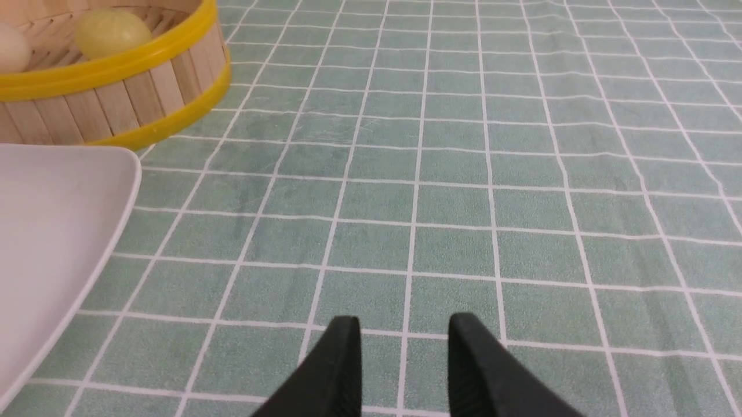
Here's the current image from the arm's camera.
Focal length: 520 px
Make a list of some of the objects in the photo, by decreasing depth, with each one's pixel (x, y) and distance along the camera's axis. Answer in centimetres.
1. yellow potato: [98, 33]; 39.1 cm
2. round wooden basket: [142, 97]; 36.5 cm
3. white tray: [64, 211]; 32.3 cm

